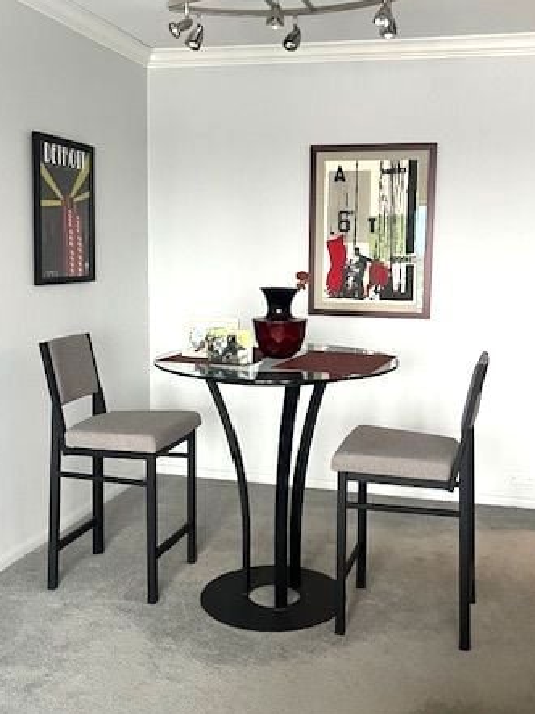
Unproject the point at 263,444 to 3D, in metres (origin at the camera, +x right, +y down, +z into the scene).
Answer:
(-0.02, 0.49, 4.47)

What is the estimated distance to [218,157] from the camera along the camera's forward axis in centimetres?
434

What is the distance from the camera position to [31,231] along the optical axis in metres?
3.38

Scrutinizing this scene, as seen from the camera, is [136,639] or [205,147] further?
[205,147]

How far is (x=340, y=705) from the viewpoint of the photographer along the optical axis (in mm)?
2357

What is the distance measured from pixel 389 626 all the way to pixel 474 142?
2.42 meters

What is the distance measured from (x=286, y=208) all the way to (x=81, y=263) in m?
1.15

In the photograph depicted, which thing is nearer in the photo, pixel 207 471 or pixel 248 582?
pixel 248 582

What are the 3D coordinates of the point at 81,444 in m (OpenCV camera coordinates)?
(-0.70, 0.33, 3.04)

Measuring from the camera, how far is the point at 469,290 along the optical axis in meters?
4.07

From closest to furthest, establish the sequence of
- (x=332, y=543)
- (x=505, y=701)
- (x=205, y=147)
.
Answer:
(x=505, y=701) < (x=332, y=543) < (x=205, y=147)

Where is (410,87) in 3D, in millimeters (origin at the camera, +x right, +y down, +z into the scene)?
(729, -1374, 4026)

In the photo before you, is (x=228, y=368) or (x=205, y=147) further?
(x=205, y=147)

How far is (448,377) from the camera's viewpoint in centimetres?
416

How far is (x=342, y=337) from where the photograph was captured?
427 cm

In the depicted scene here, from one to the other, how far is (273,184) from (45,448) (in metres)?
1.82

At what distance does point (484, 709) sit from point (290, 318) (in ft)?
4.72

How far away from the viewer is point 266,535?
370 cm

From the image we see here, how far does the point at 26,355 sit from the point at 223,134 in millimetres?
1701

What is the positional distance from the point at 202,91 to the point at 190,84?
0.07m

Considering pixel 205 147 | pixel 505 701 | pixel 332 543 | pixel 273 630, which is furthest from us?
pixel 205 147

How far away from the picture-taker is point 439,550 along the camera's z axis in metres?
3.53

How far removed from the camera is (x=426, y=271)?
4099 millimetres
